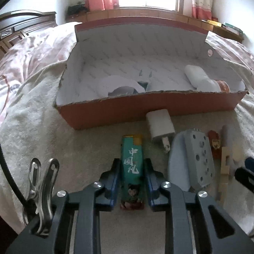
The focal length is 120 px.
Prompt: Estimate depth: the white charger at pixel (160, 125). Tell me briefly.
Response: Looks like 11.8 cm.

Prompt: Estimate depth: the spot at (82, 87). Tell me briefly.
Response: Looks like 18.0 cm.

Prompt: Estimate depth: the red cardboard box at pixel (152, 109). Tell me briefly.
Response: Looks like 12.7 cm.

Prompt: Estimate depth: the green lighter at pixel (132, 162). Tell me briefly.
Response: Looks like 11.1 cm.

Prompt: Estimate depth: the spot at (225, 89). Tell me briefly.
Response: Looks like 12.3 cm.

